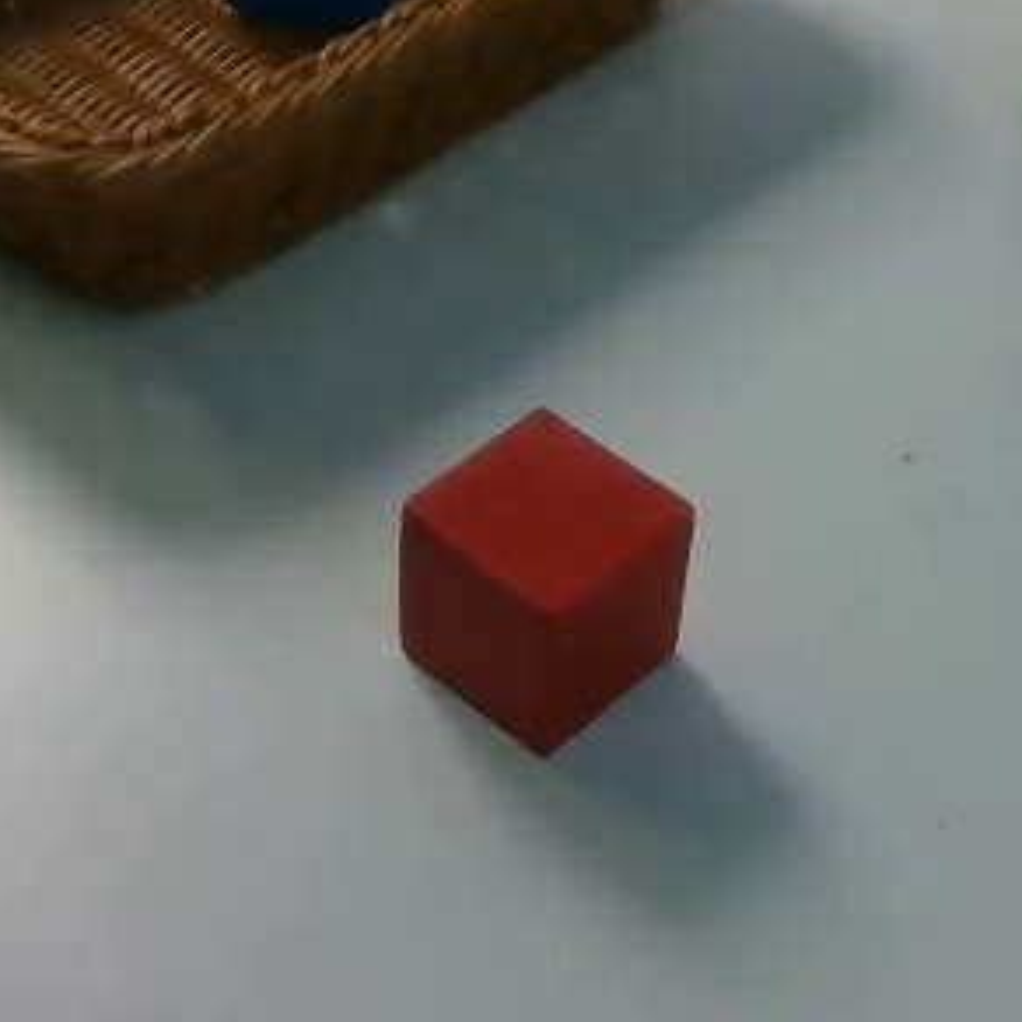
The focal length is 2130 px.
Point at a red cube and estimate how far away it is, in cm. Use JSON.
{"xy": [547, 558], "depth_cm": 47.5}
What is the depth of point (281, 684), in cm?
51.5
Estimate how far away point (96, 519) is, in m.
0.55
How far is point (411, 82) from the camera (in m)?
0.61
